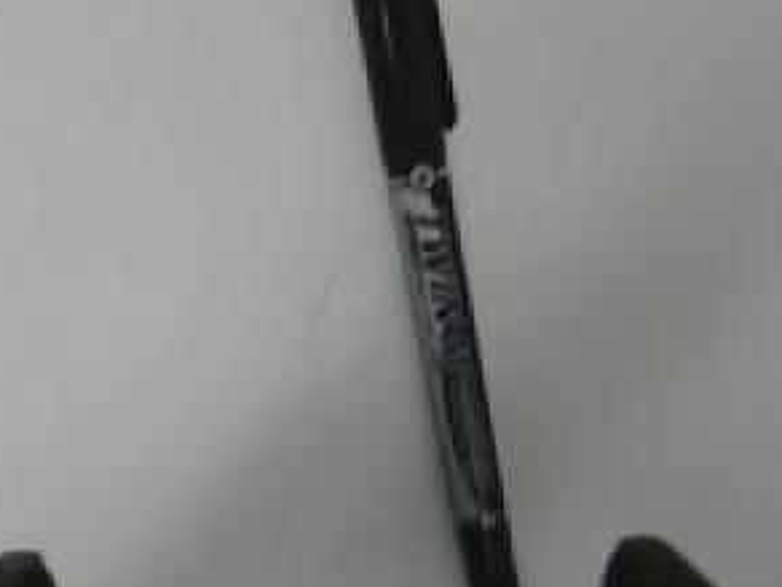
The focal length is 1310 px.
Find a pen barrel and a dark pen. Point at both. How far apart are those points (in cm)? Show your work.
Pen barrel: pixel (427, 221), depth: about 22.5 cm
Dark pen: pixel (408, 68), depth: about 21.8 cm
Gap across the image: about 2.5 cm
Depth gap = 22.5 - 21.8 = 0.7 cm
Distance = sqrt(gap across the image^2 + depth gap^2) = sqrt(2.5^2 + 0.7^2) = 2.6 cm
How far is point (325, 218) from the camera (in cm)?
23.1
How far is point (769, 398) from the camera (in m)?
0.249
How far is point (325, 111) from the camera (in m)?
0.227
